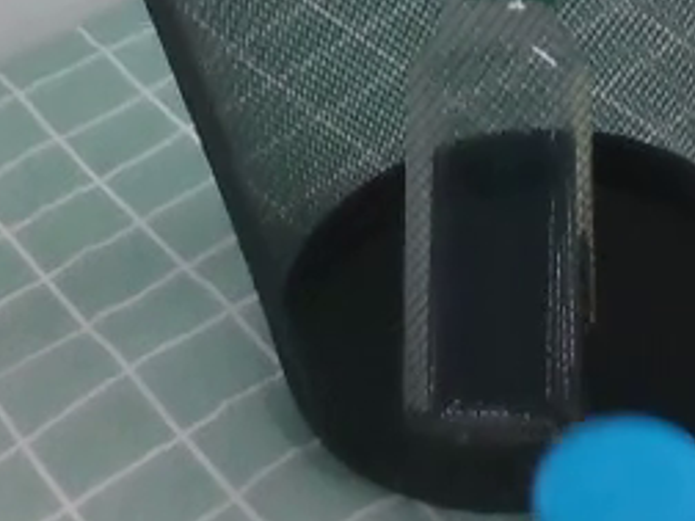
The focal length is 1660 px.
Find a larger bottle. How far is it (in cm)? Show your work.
Pixel: (497, 188)
Edges: (406, 162), (588, 164)
Size in pixels = √((588 − 406)² + (164 − 162)²) = 182 px
Actual size ≈ 5.5 cm
Depth = focal length × actual size / size in pixels = 1660 × 5.5 / 182 = 50.2 cm
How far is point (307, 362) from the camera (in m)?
0.551
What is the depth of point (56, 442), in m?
0.615
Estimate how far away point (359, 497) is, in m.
0.567
